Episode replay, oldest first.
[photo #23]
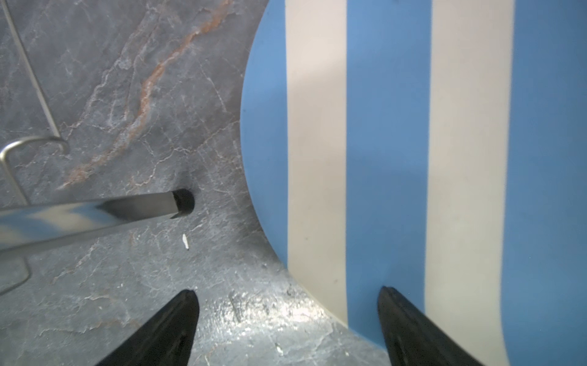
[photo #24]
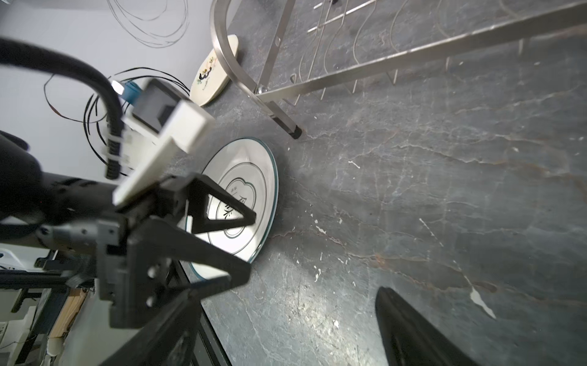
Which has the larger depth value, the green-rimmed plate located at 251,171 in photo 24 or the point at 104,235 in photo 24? the green-rimmed plate located at 251,171 in photo 24
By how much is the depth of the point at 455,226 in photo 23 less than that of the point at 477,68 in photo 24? 3.4in
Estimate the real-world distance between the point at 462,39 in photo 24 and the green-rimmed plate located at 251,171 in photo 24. 10.4in
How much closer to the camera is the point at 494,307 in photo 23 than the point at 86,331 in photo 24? 17.1in
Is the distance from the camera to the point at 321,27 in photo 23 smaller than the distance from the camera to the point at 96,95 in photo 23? yes
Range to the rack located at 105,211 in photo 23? 3.1in
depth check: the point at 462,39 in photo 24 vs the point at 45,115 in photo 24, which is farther the point at 45,115 in photo 24
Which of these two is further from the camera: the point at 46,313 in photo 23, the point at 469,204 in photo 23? the point at 46,313 in photo 23
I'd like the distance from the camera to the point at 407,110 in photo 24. 7.9in
